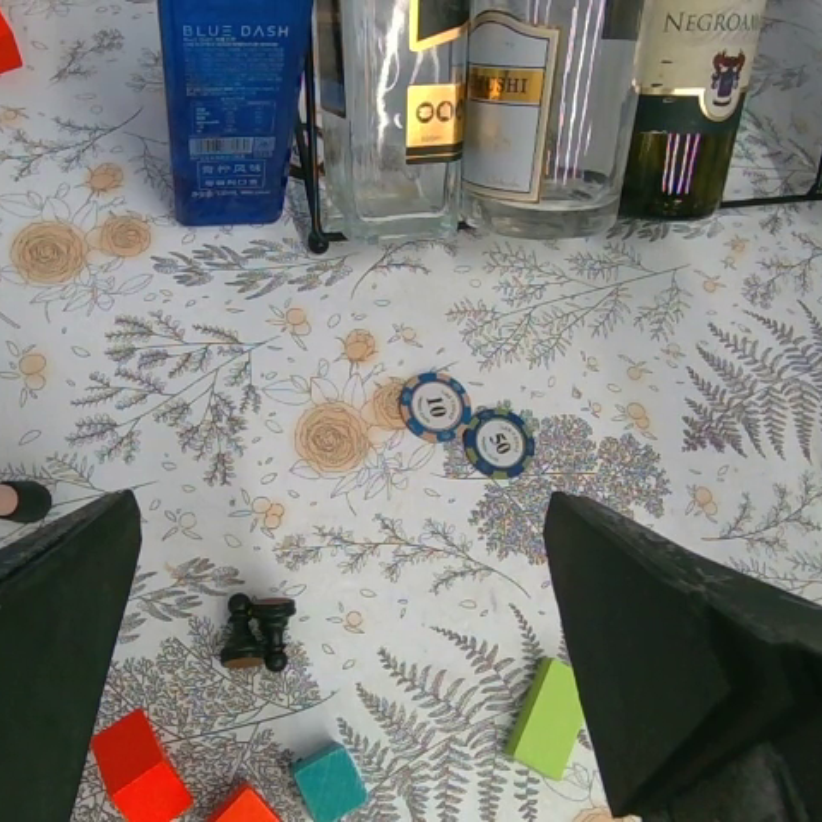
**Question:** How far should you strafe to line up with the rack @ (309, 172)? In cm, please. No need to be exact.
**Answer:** left by 2

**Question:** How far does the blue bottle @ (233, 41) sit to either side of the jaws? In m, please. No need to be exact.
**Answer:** left by 0.05

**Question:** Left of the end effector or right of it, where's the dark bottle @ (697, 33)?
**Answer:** right

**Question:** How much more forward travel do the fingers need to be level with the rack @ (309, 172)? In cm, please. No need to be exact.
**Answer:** 29

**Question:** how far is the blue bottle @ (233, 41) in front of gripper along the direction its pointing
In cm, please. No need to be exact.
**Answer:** 22

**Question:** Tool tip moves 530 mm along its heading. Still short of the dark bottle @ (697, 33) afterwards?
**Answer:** no

